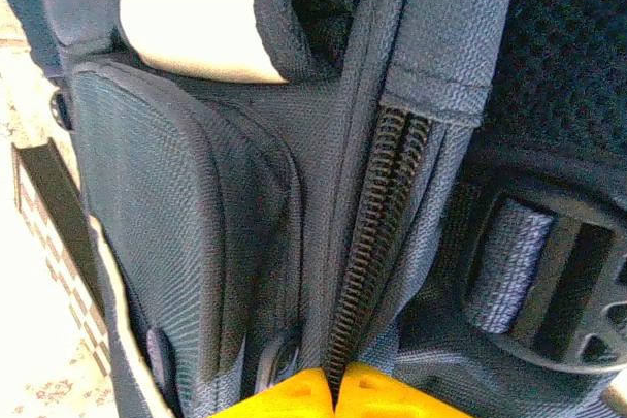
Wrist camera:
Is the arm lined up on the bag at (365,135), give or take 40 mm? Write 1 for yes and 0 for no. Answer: 0
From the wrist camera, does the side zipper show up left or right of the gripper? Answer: right
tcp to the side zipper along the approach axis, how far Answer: 8 mm
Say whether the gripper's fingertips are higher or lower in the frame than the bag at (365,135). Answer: lower
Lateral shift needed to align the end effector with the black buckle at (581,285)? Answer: 52 mm to the right
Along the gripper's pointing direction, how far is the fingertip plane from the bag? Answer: 10 mm
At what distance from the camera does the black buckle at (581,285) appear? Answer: 83 mm
